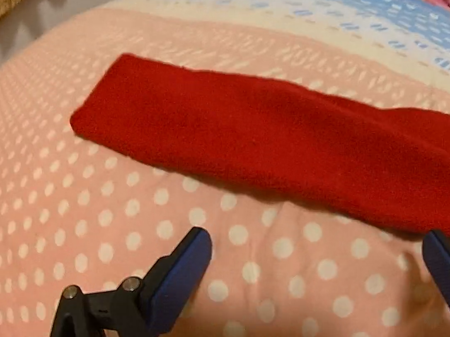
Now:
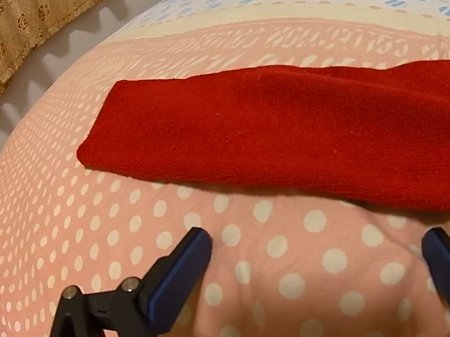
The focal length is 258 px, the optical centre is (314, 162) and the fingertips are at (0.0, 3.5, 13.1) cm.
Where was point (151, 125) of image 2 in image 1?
[156, 109]
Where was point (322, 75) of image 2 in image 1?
[330, 104]
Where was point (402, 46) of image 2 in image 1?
[399, 90]
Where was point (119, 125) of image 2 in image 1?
[120, 100]
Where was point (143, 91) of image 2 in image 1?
[148, 71]
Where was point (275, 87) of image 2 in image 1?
[286, 104]
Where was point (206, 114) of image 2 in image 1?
[215, 112]
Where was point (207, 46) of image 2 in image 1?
[216, 42]
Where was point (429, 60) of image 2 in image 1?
[421, 109]
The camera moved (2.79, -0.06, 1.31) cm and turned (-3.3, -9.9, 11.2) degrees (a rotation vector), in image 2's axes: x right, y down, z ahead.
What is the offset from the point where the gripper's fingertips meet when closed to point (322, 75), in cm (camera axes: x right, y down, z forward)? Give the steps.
In image 1: (330, 104)
Lens distortion: small
Without the rotation = (330, 104) rotated by (3.3, 9.9, -11.2) degrees = (362, 80)
Disparity in x = 362 - 322 = 40 px
Pixels from centre = 362 - 314 = 48 px
Depth = (focal length × move right - pixels from centre × move ahead) / disparity = (258 × 2.79 - 48 × 1.31) / 40 = (719.82 - 62.88) / 40 = 656.94 / 40 = 16.4 cm
Right of the camera ≈ 0.5 cm
Down from the camera ≈ -5.7 cm
Offset = (right, down, depth) - fingertips = (0.5, -5.7, 16.4) - (0.0, 3.5, 13.1) = (0.5, -9.2, 3.3) cm
Between the fingers? no
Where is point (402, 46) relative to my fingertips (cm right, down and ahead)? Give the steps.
In image 1: (399, 90)
Lens distortion: too large to triangulate
Depth by eye ≈ 20.4 cm
Right of the camera ≈ 7.8 cm
Down from the camera ≈ -10.3 cm
Offset = (right, down, depth) - fingertips = (7.8, -10.3, 20.4) - (0.0, 3.5, 13.1) = (7.8, -13.8, 7.3) cm
Between the fingers? no
